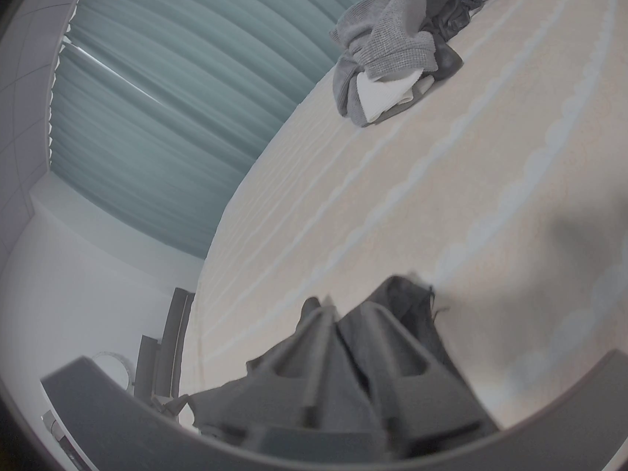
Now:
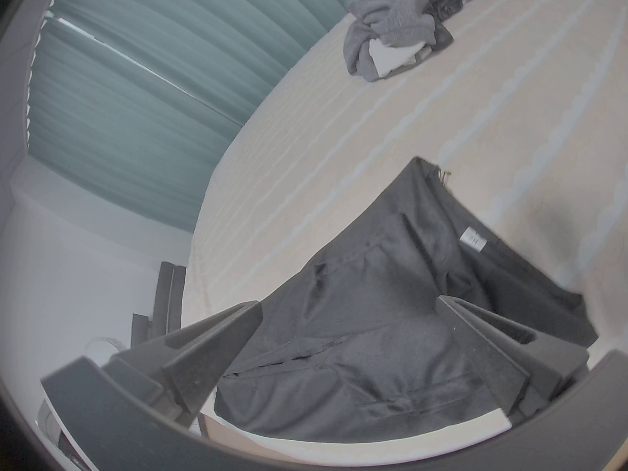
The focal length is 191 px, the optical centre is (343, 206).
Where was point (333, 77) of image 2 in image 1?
[327, 118]
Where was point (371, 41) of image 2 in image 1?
[359, 76]
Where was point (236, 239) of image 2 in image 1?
[225, 296]
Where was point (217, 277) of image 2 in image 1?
[210, 329]
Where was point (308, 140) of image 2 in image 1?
[293, 198]
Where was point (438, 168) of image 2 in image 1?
[431, 292]
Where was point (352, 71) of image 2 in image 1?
[343, 113]
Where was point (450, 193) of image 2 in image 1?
[443, 344]
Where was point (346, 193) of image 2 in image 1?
[314, 291]
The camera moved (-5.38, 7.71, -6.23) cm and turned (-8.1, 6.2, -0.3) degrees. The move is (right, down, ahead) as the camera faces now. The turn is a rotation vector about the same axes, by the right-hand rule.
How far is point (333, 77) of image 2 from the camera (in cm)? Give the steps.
Match in image 1: (327, 118)
Lens distortion: too large to triangulate
Depth: about 45.5 cm
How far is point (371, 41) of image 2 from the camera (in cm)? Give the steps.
Match in image 1: (359, 76)
Lens distortion: too large to triangulate
Depth: about 29.1 cm
